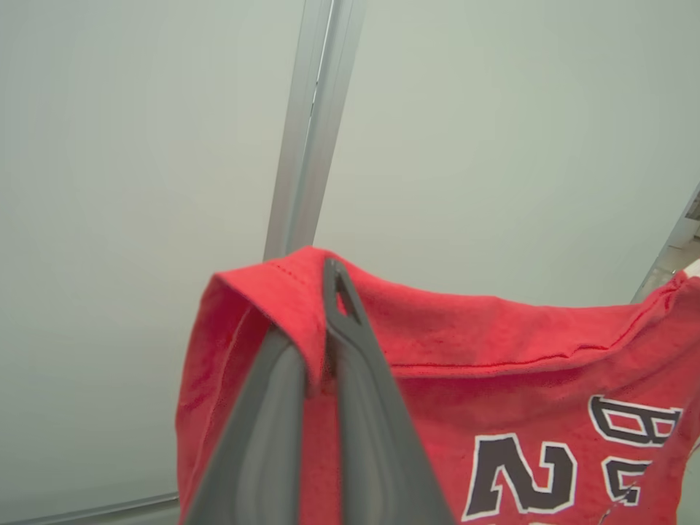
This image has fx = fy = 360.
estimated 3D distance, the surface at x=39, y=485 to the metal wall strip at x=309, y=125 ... 64.2 cm
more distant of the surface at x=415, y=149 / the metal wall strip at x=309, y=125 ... the surface at x=415, y=149
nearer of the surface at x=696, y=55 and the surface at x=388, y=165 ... the surface at x=388, y=165
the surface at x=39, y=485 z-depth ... 46.2 cm
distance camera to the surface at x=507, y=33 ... 50.6 cm
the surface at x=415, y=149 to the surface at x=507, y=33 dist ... 20.4 cm
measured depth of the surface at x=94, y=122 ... 32.8 cm
